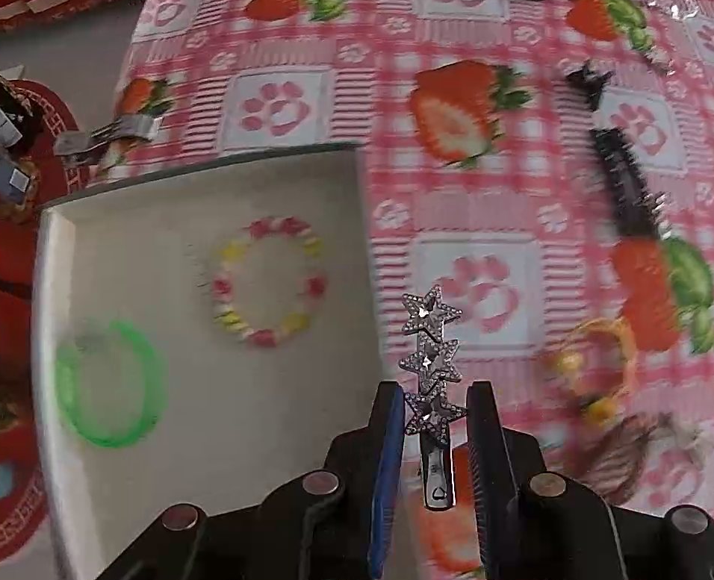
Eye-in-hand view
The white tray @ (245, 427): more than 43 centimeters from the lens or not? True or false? False
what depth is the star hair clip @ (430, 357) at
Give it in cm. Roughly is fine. Around 13 centimeters
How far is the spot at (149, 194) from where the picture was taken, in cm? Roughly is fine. Around 26 centimeters
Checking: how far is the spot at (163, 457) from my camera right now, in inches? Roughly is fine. Around 9 inches
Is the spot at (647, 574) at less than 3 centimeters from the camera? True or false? False
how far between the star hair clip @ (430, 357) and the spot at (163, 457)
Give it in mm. Around 189 millimeters
